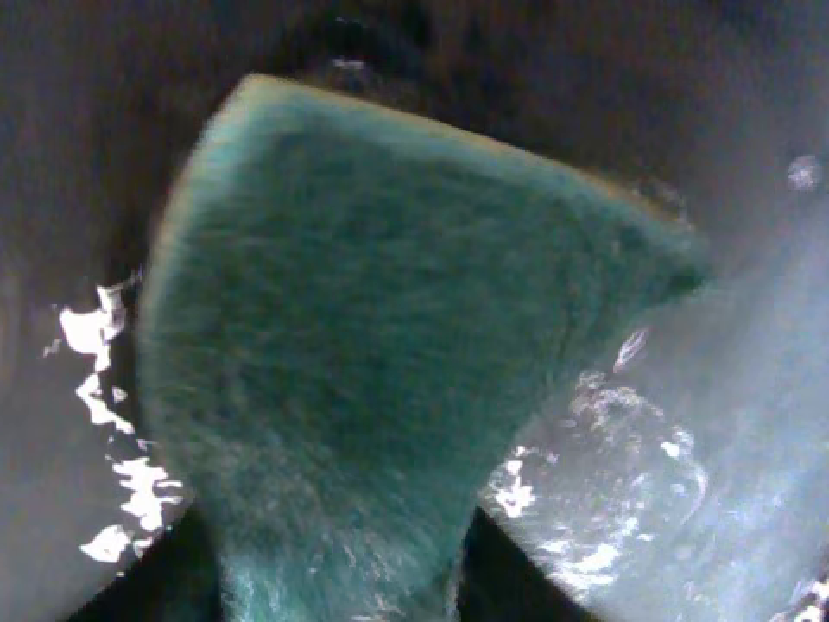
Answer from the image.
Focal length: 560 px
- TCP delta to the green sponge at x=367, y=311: right 0.5 cm, up 3.9 cm, back 0.4 cm
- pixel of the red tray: not in view
